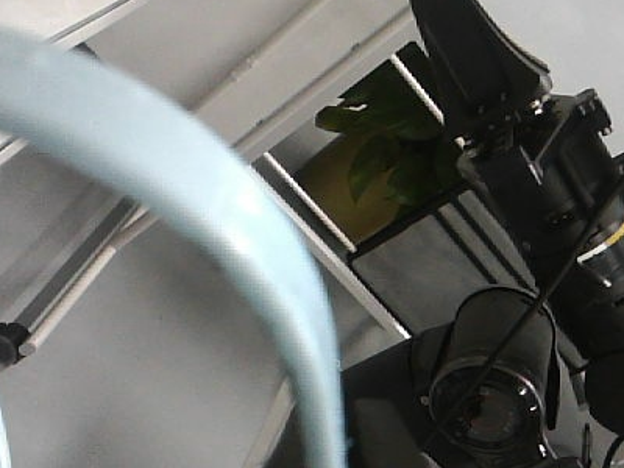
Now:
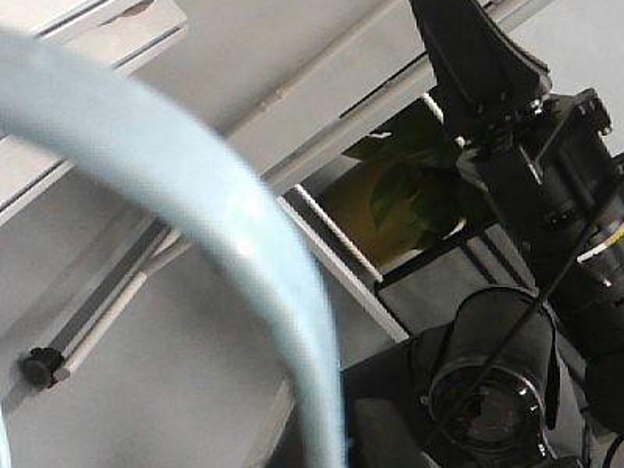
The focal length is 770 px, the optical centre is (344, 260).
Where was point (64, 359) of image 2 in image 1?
[30, 334]
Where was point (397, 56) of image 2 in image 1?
[368, 21]
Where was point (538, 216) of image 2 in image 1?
moved
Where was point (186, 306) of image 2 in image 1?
[158, 282]
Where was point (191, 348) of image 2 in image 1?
[163, 324]
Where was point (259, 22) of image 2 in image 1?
out of view
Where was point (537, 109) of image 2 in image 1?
moved
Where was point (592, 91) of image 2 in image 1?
moved
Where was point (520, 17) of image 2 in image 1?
out of view
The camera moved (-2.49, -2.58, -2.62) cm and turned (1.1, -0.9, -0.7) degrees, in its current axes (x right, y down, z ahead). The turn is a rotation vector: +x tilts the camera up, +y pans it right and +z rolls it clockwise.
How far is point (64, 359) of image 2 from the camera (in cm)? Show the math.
Same point in image 1: (30, 334)
Lens distortion: small
With the camera's turn undone = (30, 334) rotated by (-1.1, 0.9, 0.7) degrees = (42, 345)
Shift in x = 42 − 64 = -22 px
Pixels from centre = 42 − 344 = -302 px
Depth = (focal length × move right − pixels from centre × move ahead) / shift = (770 × (-2.49) − (-302) × (-2.62)) / (-22) = (-1917.3 − 791.24) / (-22) = -2708.54 / (-22) = 123.1 cm
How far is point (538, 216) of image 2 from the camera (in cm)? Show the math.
Same point in image 1: it moved, so can't triangulate
Depth by eye ≈ 38.2 cm
